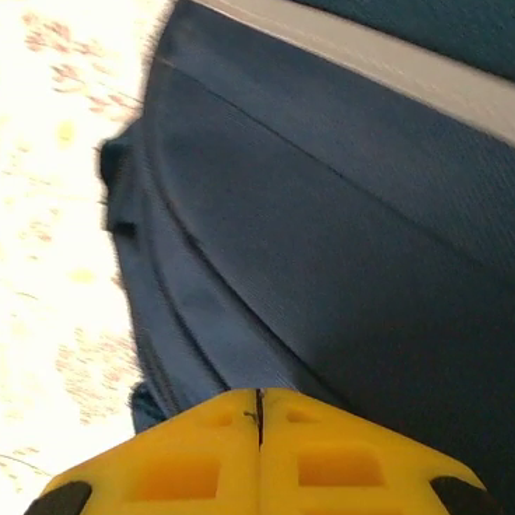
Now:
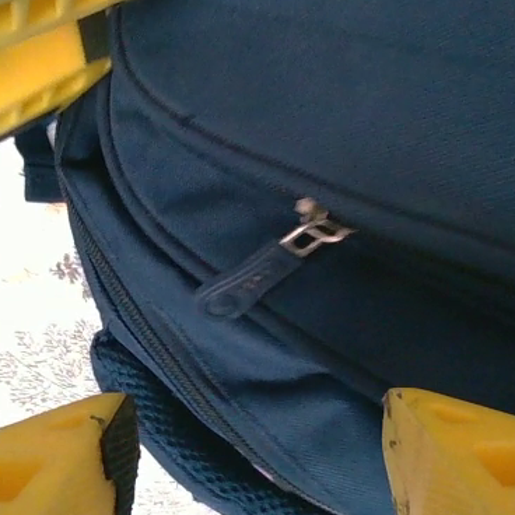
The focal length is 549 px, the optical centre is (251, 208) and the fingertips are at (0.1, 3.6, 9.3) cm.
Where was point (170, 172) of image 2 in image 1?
[186, 278]
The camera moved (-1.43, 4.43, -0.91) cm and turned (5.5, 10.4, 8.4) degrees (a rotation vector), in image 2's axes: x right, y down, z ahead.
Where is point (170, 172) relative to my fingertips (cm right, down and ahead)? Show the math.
Match in image 1: (186, 278)
Lens distortion: small
Corrected for the turn = (186, 278) rotated by (-5.5, -10.4, -8.4) degrees = (95, 353)
Shift in y = 353 - 172 = 181 px
Pixels from centre = 353 - 208 = 145 px
Depth = (focal length * move down - pixels from centre * move ahead) / shift = (549 * 4.43 - 145 * (-0.91)) / 181 = (2432.07 - (-131.95)) / 181 = 2564.02 / 181 = 14.2 cm
Right of the camera = (x - centre x) * depth / focal length = (170 - 251) * 14.2 / 549 = -2.1 cm
Down from the camera = (y - centre y) * depth / focal length = (172 - 208) * 14.2 / 549 = -0.9 cm
From the fingertips = (right, down, depth) - fingertips = (-2.1, -0.9, 14.2) - (0.1, 3.6, 9.3) = (-2.2, -4.5, 4.9) cm
Between the fingers? no
